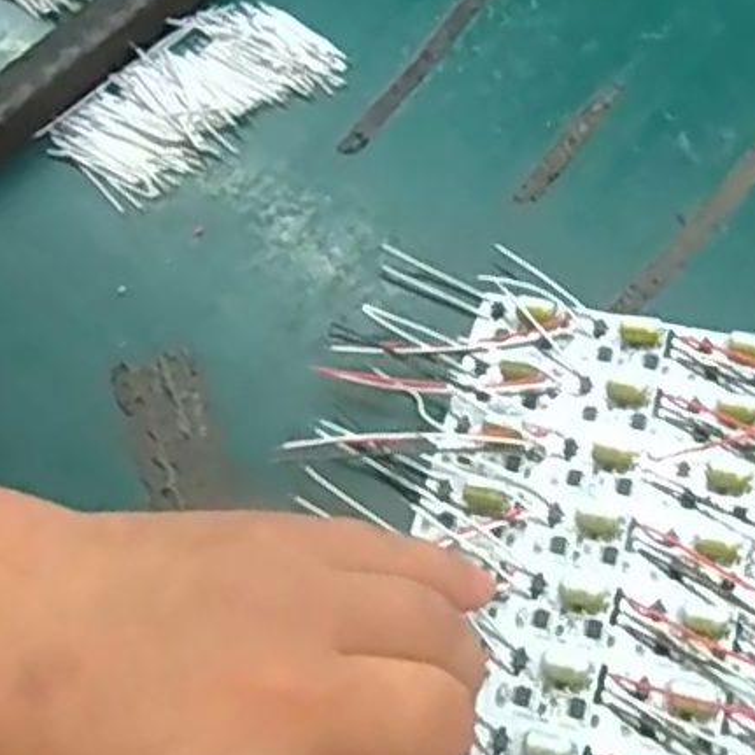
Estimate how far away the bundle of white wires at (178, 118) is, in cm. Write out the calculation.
Endpoints: (75, 167), (307, 25)
Real size ≈ 10.7 cm
Apparent size = √((307 − 75)² + (167 − 25)²) = 272 px
Focal length ≈ 1010 px
Distance = focal length × real size / apparent size = 1010 × 10.7 / 272 = 39.7 cm
